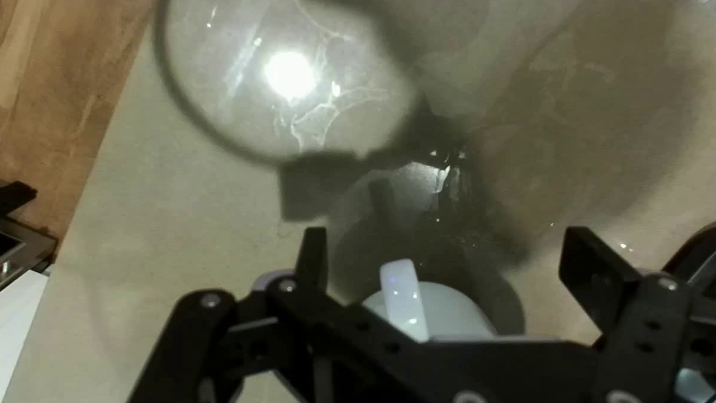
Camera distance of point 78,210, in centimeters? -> 19.9 cm.
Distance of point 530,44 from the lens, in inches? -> 6.9 in.
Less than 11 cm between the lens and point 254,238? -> No.
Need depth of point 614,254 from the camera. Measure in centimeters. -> 12.9 cm.
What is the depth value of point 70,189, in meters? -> 1.138 m.
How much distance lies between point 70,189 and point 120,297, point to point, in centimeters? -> 111.7 cm.
